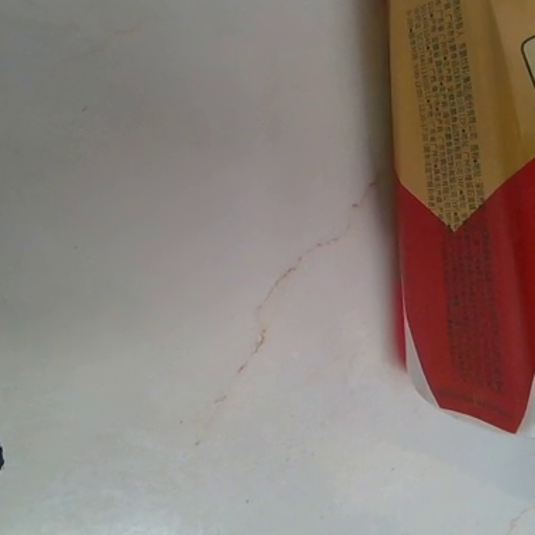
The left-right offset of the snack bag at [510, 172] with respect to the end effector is six centimetres right.
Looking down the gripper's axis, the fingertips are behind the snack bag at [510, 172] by six centimetres.
